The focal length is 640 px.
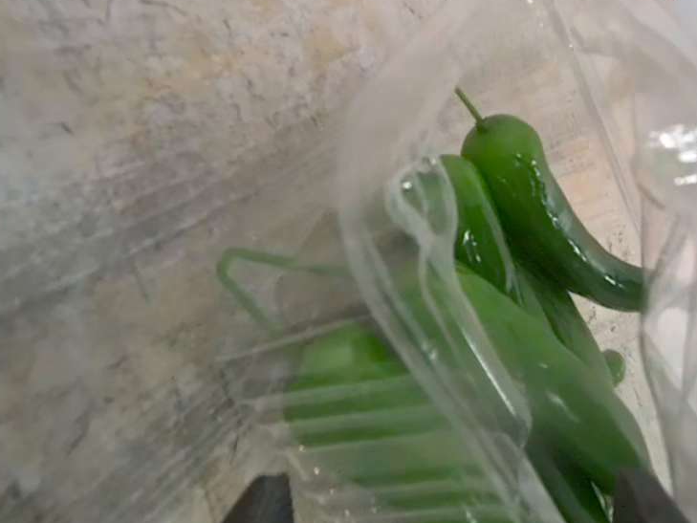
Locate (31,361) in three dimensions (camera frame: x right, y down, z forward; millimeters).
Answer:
(-49, 13, 116)

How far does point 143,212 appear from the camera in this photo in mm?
133

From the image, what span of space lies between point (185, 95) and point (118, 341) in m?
0.049

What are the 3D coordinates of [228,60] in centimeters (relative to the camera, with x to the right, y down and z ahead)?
(-2.7, -4.5, 15.3)

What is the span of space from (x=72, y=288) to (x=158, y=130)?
0.034 m

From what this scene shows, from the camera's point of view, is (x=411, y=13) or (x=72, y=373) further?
(x=411, y=13)

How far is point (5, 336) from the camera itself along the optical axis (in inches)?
4.48

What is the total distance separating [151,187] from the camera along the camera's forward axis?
0.135 m

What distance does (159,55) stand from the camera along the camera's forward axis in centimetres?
13.9

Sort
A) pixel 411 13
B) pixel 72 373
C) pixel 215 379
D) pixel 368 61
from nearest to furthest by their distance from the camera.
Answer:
pixel 72 373, pixel 215 379, pixel 368 61, pixel 411 13

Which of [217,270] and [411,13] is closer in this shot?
[217,270]

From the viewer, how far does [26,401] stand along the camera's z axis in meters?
0.115

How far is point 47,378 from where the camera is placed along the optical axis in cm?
11.7

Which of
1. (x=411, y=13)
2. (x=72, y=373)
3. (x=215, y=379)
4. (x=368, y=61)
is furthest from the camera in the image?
(x=411, y=13)

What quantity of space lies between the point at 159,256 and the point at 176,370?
2.1 centimetres

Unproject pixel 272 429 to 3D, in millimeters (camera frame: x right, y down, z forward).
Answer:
(-14, 32, 148)

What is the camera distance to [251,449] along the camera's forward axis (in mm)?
145

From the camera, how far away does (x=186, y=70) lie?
0.144 m

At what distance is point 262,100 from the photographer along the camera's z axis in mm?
159

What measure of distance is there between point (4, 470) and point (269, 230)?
0.213 feet

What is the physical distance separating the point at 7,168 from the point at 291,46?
77 mm

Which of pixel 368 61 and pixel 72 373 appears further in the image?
pixel 368 61

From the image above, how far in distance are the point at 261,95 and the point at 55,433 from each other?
7.9 centimetres
